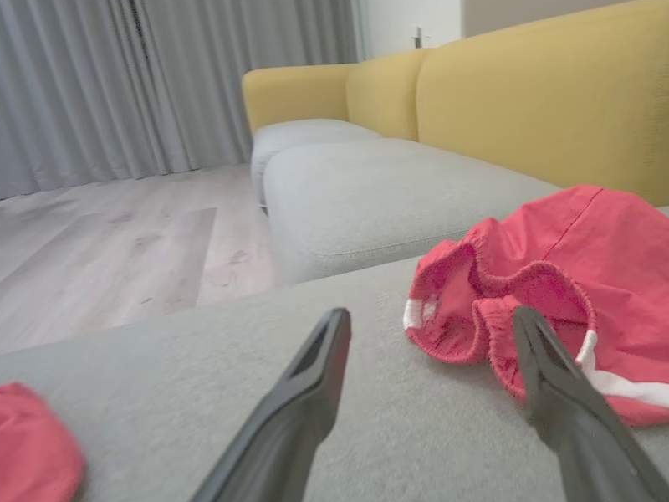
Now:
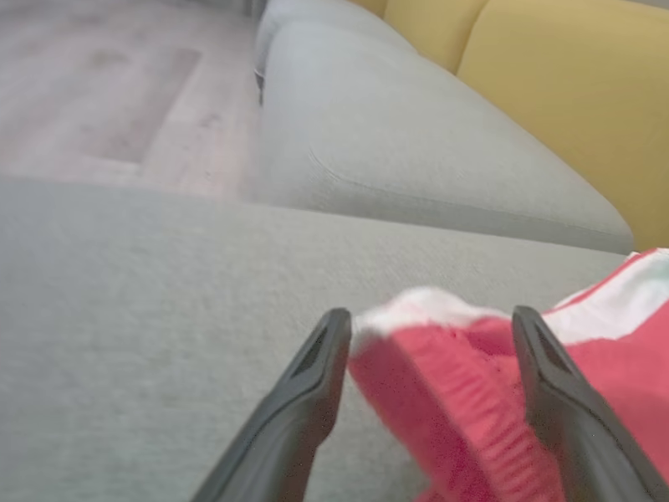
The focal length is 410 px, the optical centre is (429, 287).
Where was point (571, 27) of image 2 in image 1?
[484, 65]
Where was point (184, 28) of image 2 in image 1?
[197, 195]
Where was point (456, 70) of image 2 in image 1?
[417, 137]
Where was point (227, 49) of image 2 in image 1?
[234, 197]
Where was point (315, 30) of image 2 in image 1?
[290, 155]
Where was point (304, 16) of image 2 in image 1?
[281, 147]
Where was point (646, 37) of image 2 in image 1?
[538, 48]
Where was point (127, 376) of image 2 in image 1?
[198, 385]
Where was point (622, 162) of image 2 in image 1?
[562, 151]
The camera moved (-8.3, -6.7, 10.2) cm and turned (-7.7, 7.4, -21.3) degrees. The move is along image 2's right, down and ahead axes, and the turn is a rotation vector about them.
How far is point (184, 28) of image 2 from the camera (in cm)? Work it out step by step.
Match in image 1: (197, 195)
Lens distortion: too large to triangulate
Estimated depth ≈ 199.2 cm
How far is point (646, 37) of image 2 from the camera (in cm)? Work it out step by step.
Match in image 1: (538, 48)
Lens distortion: too large to triangulate
Estimated depth ≈ 76.8 cm
